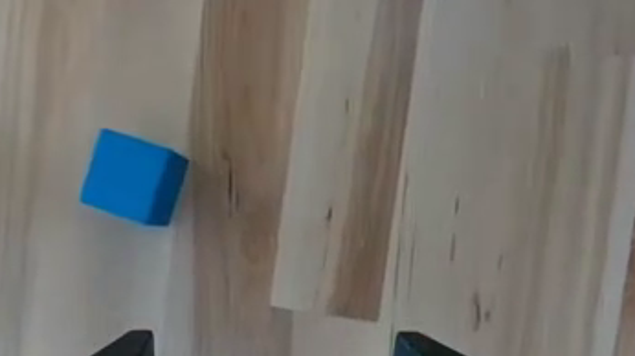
the small blue cube, width
Report lengths in mm. Reply in plain English.
The width of the small blue cube is 36 millimeters.

How much distance separates the camera from the small blue cube? Report lengths in mm. Reply in plain English.
Seen from the camera, the small blue cube lies at a depth of 225 millimeters.

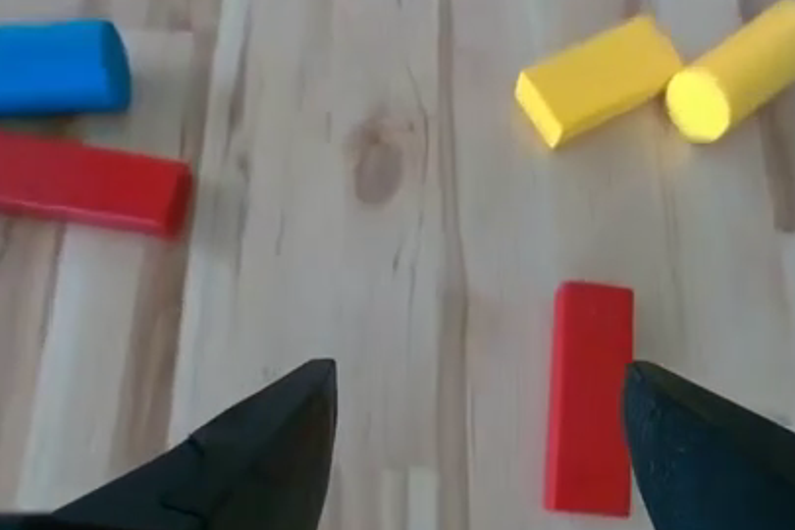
the yellow block at (609, 73), width
Report lengths in mm. Reply in plain English.
The width of the yellow block at (609, 73) is 31 millimeters.

How much distance separates the camera from the red block at (24, 175)? Report lengths in mm. Reply in plain English.
Seen from the camera, the red block at (24, 175) lies at a depth of 216 millimeters.

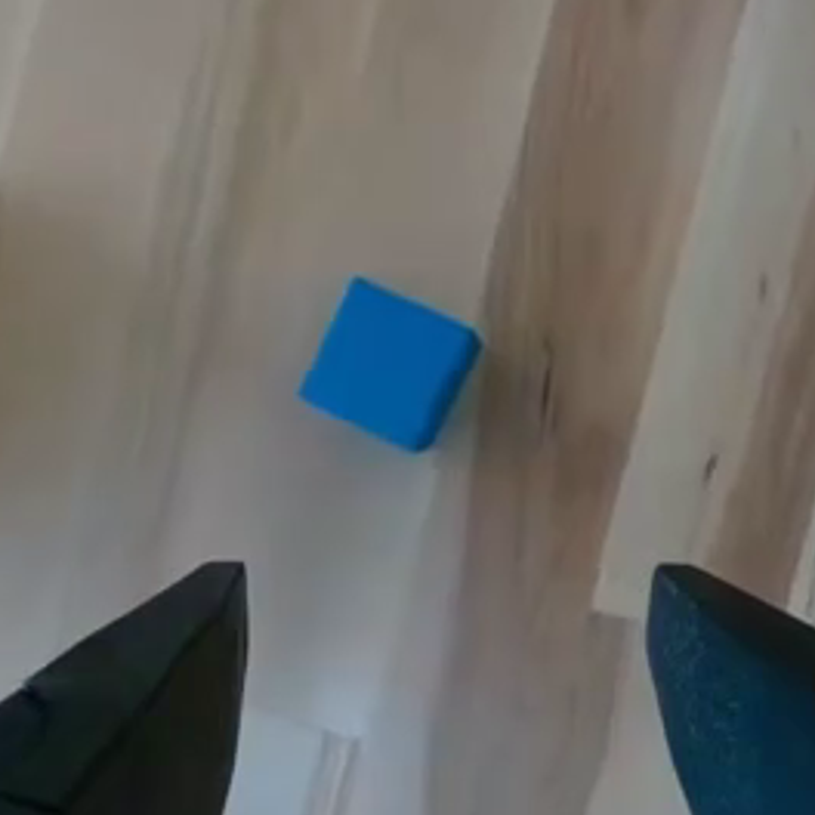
How much distance separates the camera from the small blue cube? Report lengths in mm. Reply in plain English.
Seen from the camera, the small blue cube lies at a depth of 222 millimeters.

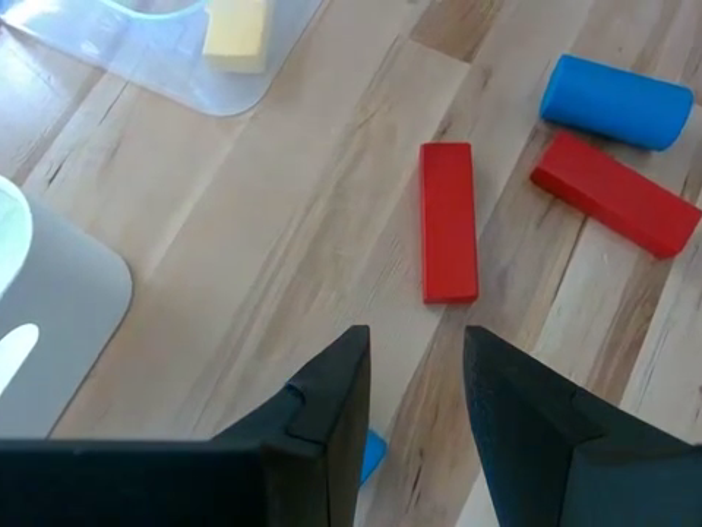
How much distance separates the camera from the blue block at (603, 100)? Report lengths in mm. Reply in plain English.
Seen from the camera, the blue block at (603, 100) lies at a depth of 222 millimeters.

